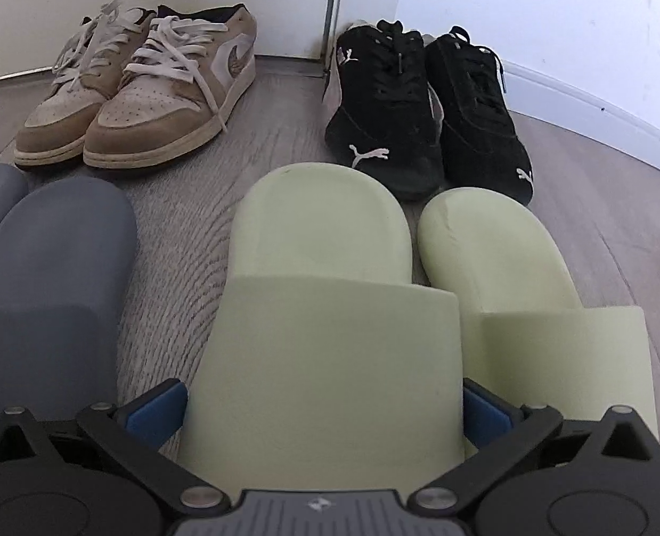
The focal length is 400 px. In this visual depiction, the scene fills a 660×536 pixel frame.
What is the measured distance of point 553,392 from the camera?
12.8 cm

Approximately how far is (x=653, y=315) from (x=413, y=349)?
0.282 metres

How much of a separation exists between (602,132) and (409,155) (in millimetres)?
424

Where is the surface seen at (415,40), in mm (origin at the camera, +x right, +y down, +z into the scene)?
(78, -207, 311)

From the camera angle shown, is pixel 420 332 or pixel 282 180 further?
pixel 282 180

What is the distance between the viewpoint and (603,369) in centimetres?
12.4

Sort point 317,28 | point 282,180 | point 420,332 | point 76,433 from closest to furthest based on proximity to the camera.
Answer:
point 76,433, point 420,332, point 282,180, point 317,28

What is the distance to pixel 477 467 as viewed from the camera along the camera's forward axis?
62 millimetres

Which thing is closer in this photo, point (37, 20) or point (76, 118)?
point (76, 118)

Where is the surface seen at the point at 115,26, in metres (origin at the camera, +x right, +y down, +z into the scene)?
(-0.191, -0.222, 0.272)

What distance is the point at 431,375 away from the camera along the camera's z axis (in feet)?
0.368

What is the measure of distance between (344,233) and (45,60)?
1.734ft

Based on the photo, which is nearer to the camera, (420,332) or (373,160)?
(420,332)

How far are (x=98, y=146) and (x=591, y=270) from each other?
387 millimetres

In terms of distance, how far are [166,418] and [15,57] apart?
599mm

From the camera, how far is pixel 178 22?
28.1 cm

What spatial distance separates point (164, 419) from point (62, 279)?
0.385 ft

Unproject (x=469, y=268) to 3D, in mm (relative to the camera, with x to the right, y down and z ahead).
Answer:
(75, 0, 204)

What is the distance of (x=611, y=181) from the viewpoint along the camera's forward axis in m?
0.393

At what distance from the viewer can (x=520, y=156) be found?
294 mm

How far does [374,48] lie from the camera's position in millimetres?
305

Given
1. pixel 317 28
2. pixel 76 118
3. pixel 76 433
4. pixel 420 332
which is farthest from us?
pixel 317 28

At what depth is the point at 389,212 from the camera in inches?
7.70
